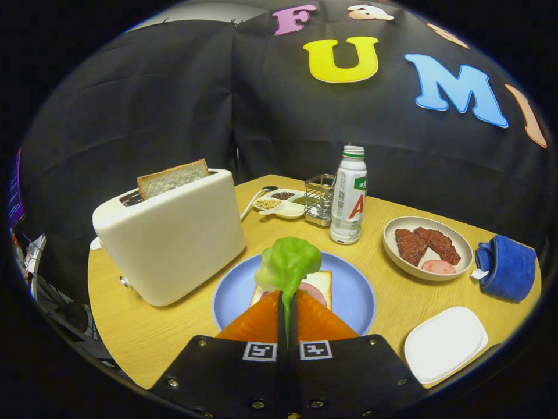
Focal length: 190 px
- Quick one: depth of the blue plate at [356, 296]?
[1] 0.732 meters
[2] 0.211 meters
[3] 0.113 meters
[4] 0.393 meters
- [2] 0.211 meters
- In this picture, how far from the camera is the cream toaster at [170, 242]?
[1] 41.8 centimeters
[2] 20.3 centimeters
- [2] 20.3 centimeters
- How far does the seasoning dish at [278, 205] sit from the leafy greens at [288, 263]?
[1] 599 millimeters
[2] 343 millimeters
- [2] 343 millimeters
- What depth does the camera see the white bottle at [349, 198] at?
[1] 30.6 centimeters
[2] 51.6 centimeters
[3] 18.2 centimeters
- [1] 30.6 centimeters
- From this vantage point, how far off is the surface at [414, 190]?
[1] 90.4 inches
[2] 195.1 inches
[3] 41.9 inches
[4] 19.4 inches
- [4] 19.4 inches
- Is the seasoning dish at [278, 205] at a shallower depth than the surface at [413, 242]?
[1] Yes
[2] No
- [2] No
